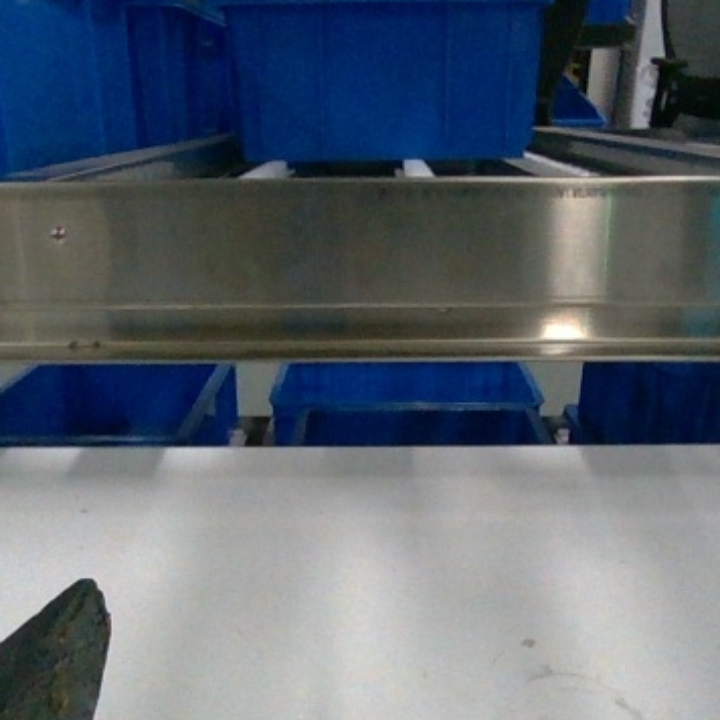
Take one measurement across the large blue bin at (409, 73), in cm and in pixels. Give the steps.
Physical size ≈ 32.4 cm
Edge pixels: (234, 76), (536, 72)
Apparent size = √((536 - 234)² + (76 - 72)²) = 302 px
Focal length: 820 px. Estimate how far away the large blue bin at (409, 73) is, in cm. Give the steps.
Depth = focal length × physical size / apparent size = 820 × 32.4 / 302 = 88.0 cm
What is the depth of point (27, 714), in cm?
7.9
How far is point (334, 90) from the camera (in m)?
0.878
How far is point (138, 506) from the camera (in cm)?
47.8
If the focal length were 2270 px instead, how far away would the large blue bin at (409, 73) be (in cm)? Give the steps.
Depth = focal length × physical size / apparent size = 2270 × 32.4 / 302 = 243.5 cm
